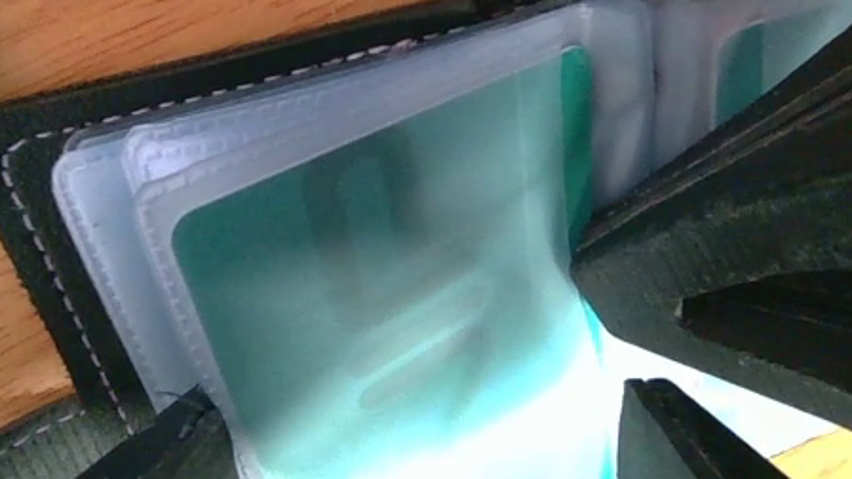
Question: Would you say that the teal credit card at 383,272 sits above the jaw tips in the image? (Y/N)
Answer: Y.

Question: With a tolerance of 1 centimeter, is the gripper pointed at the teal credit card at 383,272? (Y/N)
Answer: N.

